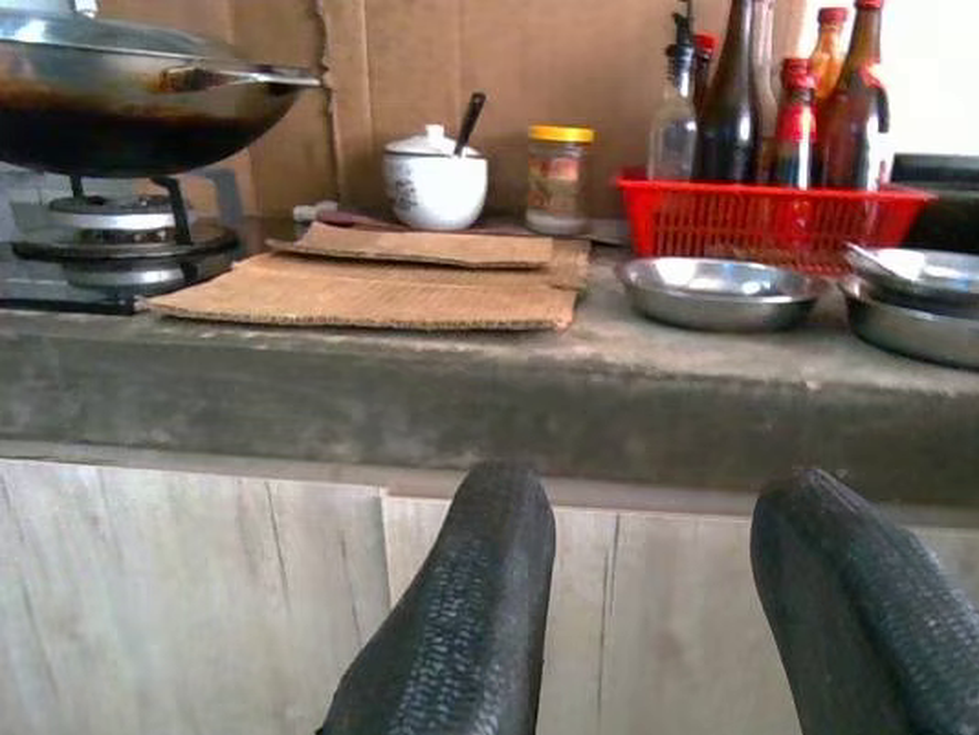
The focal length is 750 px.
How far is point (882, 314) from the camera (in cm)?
47.5
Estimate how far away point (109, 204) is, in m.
0.665
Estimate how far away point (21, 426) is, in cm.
47.8
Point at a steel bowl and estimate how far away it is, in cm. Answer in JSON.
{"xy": [670, 297], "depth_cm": 50.4}
